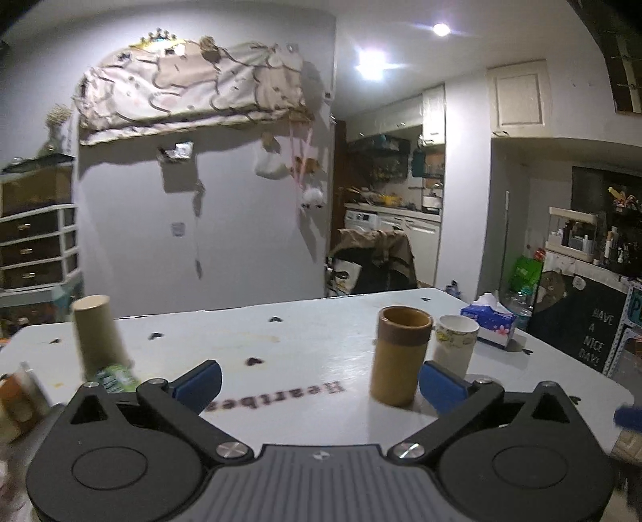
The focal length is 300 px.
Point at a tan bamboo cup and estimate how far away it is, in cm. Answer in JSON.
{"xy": [400, 353], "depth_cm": 34.6}
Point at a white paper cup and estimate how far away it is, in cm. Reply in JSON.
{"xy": [456, 341], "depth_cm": 36.5}
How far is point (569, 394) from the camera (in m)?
0.345
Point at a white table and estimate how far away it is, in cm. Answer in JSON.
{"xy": [305, 353], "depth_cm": 49.6}
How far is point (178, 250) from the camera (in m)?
1.113
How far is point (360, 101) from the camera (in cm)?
236.9
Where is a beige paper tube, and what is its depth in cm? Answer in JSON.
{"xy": [98, 337], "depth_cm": 29.6}
